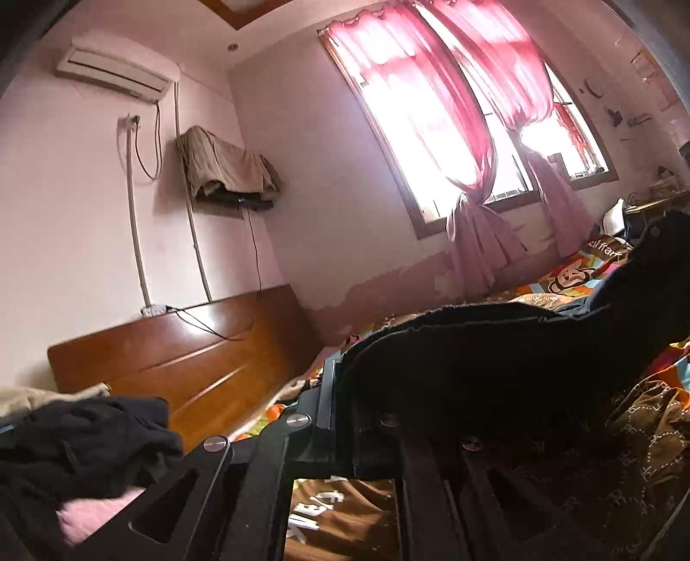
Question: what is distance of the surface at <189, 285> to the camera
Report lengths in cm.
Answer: 101.9 cm

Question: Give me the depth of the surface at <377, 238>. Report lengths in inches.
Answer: 69.4 in

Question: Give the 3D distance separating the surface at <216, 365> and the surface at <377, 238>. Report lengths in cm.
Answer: 129.8 cm

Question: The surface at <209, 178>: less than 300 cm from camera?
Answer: yes

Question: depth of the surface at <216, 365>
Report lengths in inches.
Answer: 35.6 in

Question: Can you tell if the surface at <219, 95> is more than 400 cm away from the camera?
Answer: no

